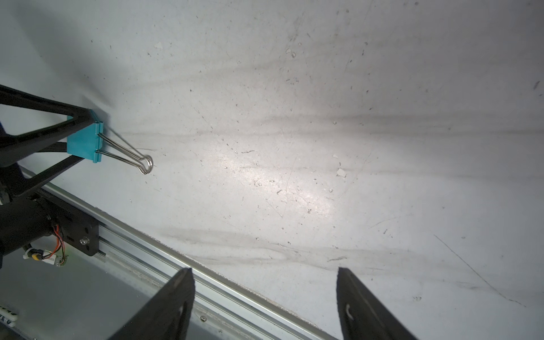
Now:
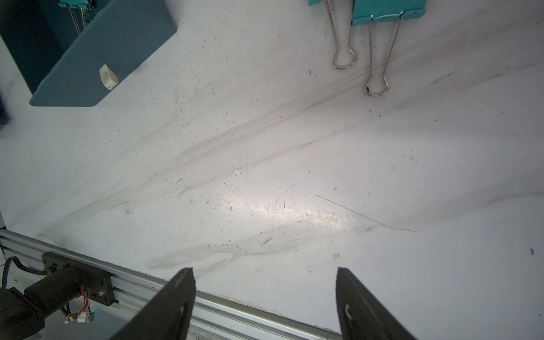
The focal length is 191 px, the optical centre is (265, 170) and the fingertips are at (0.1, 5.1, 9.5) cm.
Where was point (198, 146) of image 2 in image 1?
[298, 119]
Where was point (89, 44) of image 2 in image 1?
out of view
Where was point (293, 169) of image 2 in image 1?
[423, 198]
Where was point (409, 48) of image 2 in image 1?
out of view
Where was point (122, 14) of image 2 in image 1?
out of view
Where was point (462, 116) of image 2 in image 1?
out of view
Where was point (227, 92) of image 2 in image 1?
[386, 59]
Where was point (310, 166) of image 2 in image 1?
[448, 203]
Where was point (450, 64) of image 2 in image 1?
out of view
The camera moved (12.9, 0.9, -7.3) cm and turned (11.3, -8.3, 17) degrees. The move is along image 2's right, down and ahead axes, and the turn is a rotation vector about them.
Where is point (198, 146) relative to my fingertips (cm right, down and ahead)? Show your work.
Match in image 1: (298, 119)
Lens distortion: small
With the camera's turn undone = (298, 119) rotated by (-11.3, 8.3, -17) degrees = (314, 145)
Parallax in x = 314 − 198 = 116 px
Pixels from centre = 314 − 265 = 49 px
Depth = (focal length × move right − pixels from centre × move ahead) ÷ parallax = (191 × 12.9 − 49 × (-7.3)) ÷ 116 = (2463.9 − (-357.7)) ÷ 116 = 2821.6 ÷ 116 = 24.3 cm
Right of the camera ≈ -8.6 cm
Down from the camera ≈ -2.8 cm
Offset = (right, down, depth) − fingertips = (-8.6, -2.8, 24.3) − (0.1, 5.1, 9.5) = (-8.7, -7.9, 14.8) cm
Between the fingers? no
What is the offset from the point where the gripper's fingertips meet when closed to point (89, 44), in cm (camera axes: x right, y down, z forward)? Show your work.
Match in image 1: out of view, so can't triangulate
Depth ≈ 18.5 cm
Right of the camera ≈ -17.1 cm
Down from the camera ≈ -11.4 cm
Offset = (right, down, depth) − fingertips = (-17.1, -11.4, 18.5) − (0.1, 5.1, 9.5) = (-17.2, -16.5, 9.0) cm
Between the fingers? no
